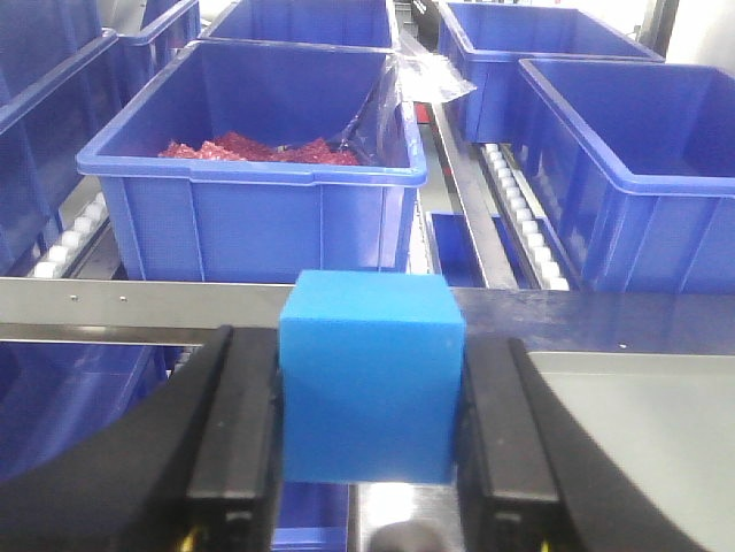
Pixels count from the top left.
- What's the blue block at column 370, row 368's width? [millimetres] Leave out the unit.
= 33
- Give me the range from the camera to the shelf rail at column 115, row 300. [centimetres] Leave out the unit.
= 65.4
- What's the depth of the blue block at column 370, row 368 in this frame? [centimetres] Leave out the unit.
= 10.5
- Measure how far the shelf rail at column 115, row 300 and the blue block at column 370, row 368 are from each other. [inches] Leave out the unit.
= 24.3
